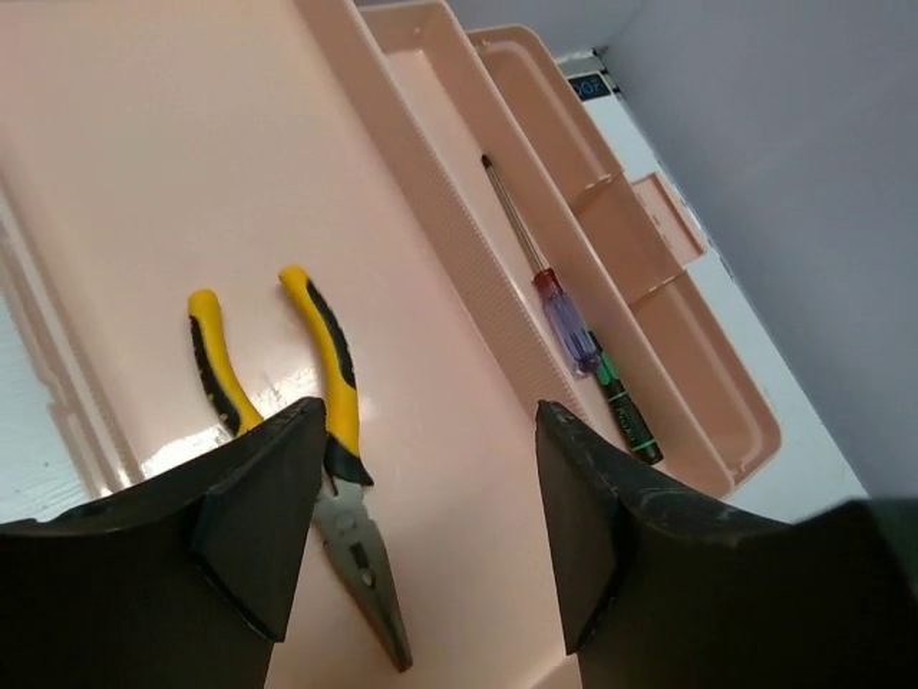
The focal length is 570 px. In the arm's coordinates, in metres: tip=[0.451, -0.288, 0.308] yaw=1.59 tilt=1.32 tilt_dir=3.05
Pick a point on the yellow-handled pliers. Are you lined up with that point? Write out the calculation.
Yellow-handled pliers: at (333, 376)
Where the gripper would land, going straight down: (351, 472)
Error right in the picture ~ -0.010 m
Error up in the picture ~ 0.038 m
Picture right, in the arm's axes = (cos(yaw), sin(yaw)) = (cos(1.59), sin(1.59)) = (-0.019, 1.000)
Picture up, in the arm's axes = (-sin(yaw), cos(yaw)) = (-1.000, -0.019)
Move = error right * picture right + error up * picture up = -0.010 * (-0.019, 1.000) + 0.038 * (-1.000, -0.019) = (-0.038, -0.011) m
New position = tip + move = (0.451, -0.288) + (-0.038, -0.011) = (0.413, -0.299) m
Length of the move = sqrt((-0.038)**2 + (-0.011)**2) = 0.040 m
Lined up (within 0.02 m)? 0.040 >= 0.02, so no
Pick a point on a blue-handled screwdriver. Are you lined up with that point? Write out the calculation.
Blue-handled screwdriver: at (571, 327)
Where the gripper would land, going straight down: (351, 472)
Error right in the picture ~ 0.153 m
Error up in the picture ~ 0.119 m
Picture right, in the arm's axes = (cos(yaw), sin(yaw)) = (cos(1.59), sin(1.59)) = (-0.019, 1.000)
Picture up, in the arm's axes = (-sin(yaw), cos(yaw)) = (-1.000, -0.019)
Move = error right * picture right + error up * picture up = 0.153 * (-0.019, 1.000) + 0.119 * (-1.000, -0.019) = (-0.122, 0.151) m
New position = tip + move = (0.451, -0.288) + (-0.122, 0.151) = (0.329, -0.137) m
Length of the move = sqrt((-0.122)**2 + 0.151**2) = 0.194 m
Lined up (within 0.02 m)? 0.194 >= 0.02, so no
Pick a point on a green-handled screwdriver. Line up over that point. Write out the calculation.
Green-handled screwdriver: at (627, 416)
Where the gripper would land, going straight down: (351, 472)
Error right in the picture ~ 0.194 m
Error up in the picture ~ 0.063 m
Picture right, in the arm's axes = (cos(yaw), sin(yaw)) = (cos(1.59), sin(1.59)) = (-0.019, 1.000)
Picture up, in the arm's axes = (-sin(yaw), cos(yaw)) = (-1.000, -0.019)
Move = error right * picture right + error up * picture up = 0.194 * (-0.019, 1.000) + 0.063 * (-1.000, -0.019) = (-0.067, 0.193) m
New position = tip + move = (0.451, -0.288) + (-0.067, 0.193) = (0.384, -0.095) m
Length of the move = sqrt((-0.067)**2 + 0.193**2) = 0.204 m
Lined up before the move (within 0.02 m)? 0.204 >= 0.02, so no
